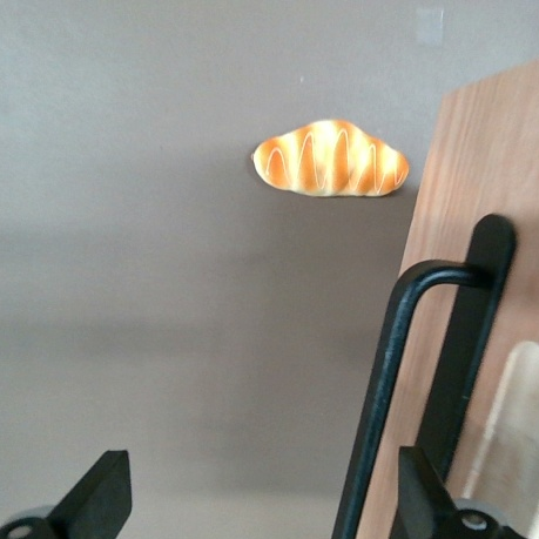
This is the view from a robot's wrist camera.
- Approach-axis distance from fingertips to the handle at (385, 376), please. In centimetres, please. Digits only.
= 1.3
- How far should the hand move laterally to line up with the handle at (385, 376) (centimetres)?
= 4.7 right
